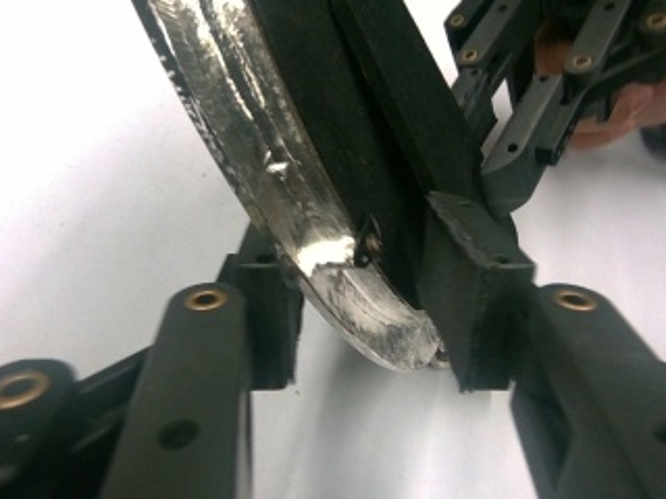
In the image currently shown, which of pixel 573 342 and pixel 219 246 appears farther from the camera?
pixel 219 246

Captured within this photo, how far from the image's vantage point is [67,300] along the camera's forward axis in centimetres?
14.6

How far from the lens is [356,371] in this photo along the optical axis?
0.496ft

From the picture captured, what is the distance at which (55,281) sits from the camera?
150 mm

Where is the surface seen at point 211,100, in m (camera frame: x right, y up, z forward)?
(-0.020, 0.025, 0.074)

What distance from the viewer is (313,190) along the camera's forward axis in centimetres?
8.4

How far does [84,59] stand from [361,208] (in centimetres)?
20.8

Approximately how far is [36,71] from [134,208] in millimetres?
102

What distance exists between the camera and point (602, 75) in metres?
0.144

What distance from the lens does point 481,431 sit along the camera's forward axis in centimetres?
14.6

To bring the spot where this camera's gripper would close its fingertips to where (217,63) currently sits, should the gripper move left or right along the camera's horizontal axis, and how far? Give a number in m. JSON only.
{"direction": "left", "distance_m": 0.024}

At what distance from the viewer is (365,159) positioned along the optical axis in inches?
3.66

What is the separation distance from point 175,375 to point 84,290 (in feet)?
0.356

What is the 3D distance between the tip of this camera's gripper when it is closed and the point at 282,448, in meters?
0.070

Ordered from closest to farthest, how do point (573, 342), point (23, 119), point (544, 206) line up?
point (573, 342) → point (23, 119) → point (544, 206)

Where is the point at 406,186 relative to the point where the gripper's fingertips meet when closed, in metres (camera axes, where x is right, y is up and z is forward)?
(0.012, 0.011, 0.000)

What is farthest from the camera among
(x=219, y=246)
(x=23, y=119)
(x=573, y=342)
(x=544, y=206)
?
(x=544, y=206)

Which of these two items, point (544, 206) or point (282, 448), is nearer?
point (282, 448)

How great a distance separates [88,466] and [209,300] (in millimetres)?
29

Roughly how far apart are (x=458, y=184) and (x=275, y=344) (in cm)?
7.5

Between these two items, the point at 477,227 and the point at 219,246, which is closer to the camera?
the point at 477,227

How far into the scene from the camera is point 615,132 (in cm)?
20.9

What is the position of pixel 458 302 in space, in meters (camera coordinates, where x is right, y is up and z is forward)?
(0.024, -0.010, 0.087)

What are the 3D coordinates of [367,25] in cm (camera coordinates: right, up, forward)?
(0.7, 4.6, 9.3)

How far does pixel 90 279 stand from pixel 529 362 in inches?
5.47

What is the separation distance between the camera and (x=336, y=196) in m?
0.086

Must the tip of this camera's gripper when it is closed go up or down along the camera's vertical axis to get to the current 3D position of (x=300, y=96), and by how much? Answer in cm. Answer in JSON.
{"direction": "up", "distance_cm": 2.2}
